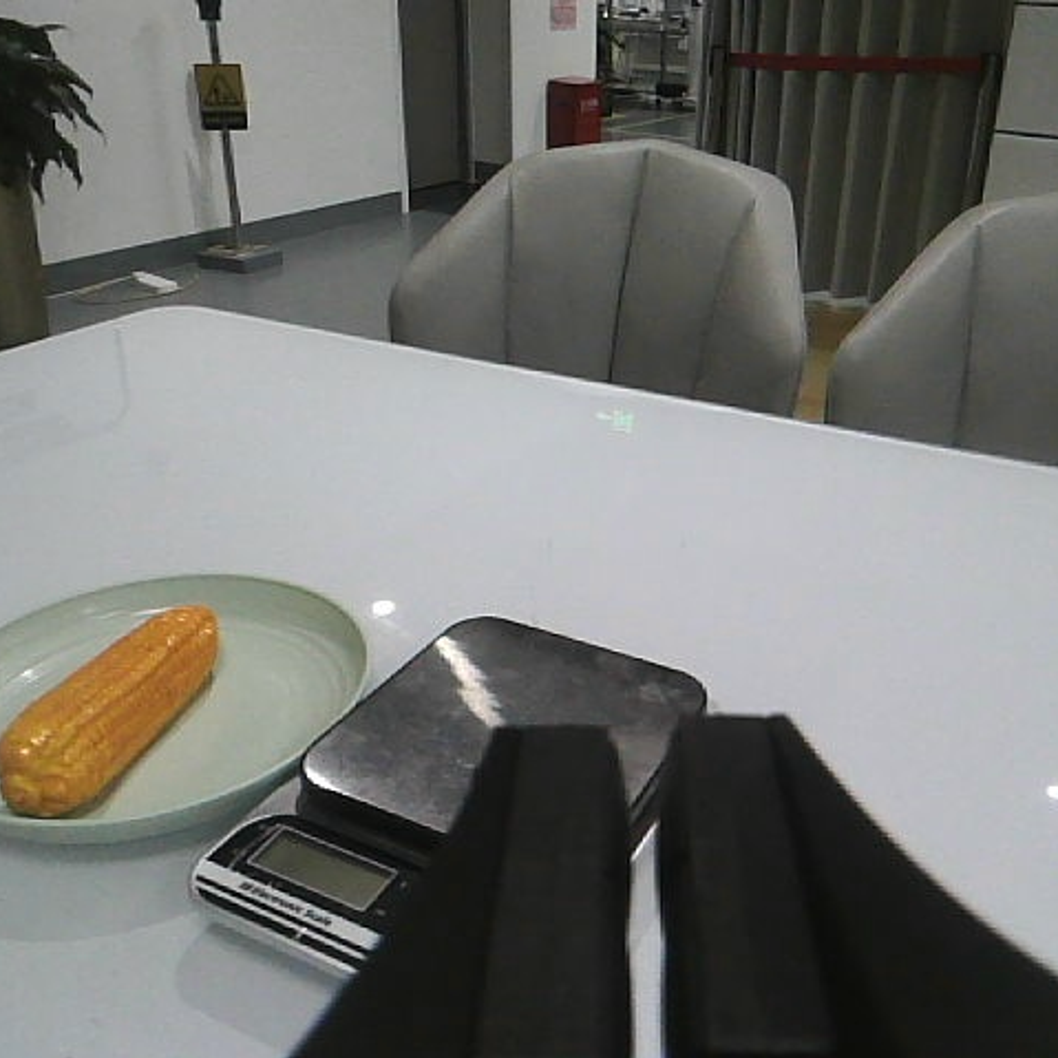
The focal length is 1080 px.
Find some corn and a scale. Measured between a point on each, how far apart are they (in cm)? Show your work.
Corn: pixel (82, 734), depth ≈ 44.8 cm
Scale: pixel (312, 877), depth ≈ 40.4 cm
Offset across the image ≈ 11.5 cm
Depth offset = 44.8 − 40.4 = 4.4 cm
Straight-line distance = √(offset across the image² + depth offset²) = √(11.5² + 4.4²) = 12.3 cm
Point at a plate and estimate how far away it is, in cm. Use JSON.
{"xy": [294, 657], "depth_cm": 56.1}
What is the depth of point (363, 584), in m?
0.646
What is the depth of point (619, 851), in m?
0.093
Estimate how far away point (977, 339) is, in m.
1.116
